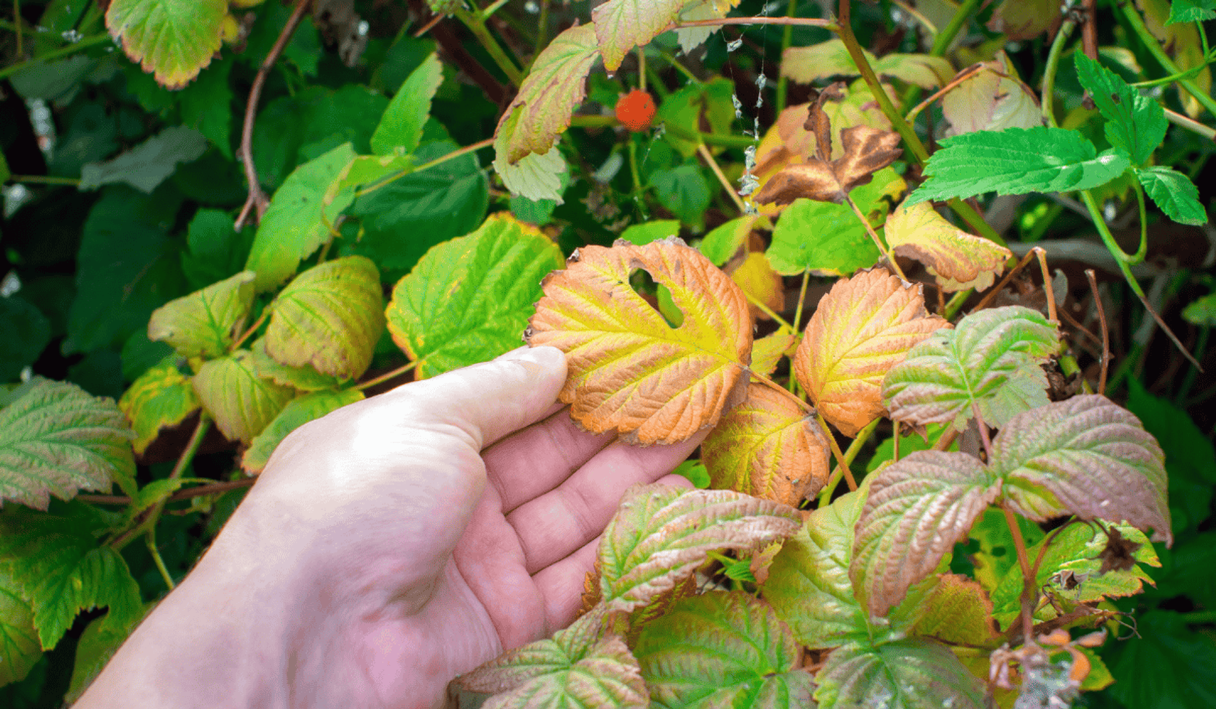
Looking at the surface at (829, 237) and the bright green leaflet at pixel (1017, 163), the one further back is the surface at (829, 237).
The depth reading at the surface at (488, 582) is 41.9 centimeters.
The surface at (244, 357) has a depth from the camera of 48.4 centimeters.
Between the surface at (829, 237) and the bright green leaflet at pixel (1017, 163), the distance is 11.2 centimeters.
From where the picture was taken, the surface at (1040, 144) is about 33.7 centimeters away.
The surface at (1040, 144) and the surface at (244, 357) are 42.1 centimeters apart.
